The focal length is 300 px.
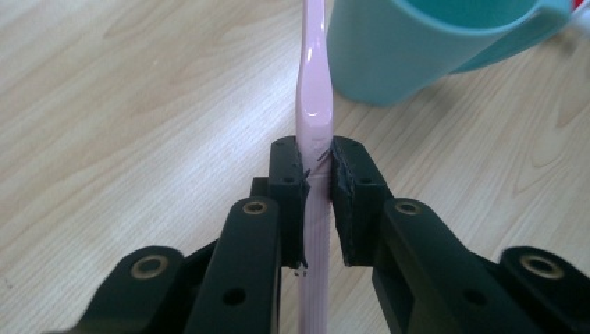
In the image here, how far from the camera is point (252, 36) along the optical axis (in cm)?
21.7

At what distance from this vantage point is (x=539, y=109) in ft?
0.786

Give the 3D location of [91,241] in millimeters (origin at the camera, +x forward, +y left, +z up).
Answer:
(179, 122, -44)

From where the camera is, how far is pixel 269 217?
0.240 feet

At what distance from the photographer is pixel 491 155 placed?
0.743 feet

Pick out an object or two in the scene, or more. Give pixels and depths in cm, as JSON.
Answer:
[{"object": "mug", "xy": [418, 42], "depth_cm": 13.2}, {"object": "toothbrush handle", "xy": [315, 105], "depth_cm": 9.9}]

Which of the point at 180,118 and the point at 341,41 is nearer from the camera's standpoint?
the point at 341,41

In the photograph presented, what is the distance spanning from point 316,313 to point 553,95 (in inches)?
10.46

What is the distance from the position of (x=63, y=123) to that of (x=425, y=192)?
0.244m

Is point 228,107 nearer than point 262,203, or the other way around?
point 262,203

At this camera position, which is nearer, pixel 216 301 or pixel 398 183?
pixel 216 301

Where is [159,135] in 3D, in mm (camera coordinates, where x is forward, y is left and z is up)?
(196, 88, 20)

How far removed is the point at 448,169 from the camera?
0.220 meters

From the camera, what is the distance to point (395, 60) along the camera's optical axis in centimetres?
15.1

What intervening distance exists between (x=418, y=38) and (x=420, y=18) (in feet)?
0.040

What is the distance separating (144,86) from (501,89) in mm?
267

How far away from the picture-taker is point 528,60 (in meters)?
0.247

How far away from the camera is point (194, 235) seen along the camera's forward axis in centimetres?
18.8
